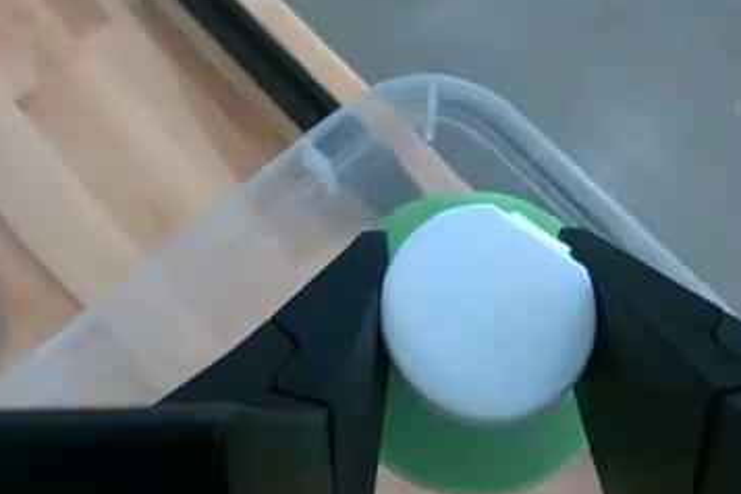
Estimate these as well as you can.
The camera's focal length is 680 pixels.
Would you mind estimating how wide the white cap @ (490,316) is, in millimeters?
Close to 26 mm.
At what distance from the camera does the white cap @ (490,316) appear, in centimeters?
It's about 8.1 cm away.
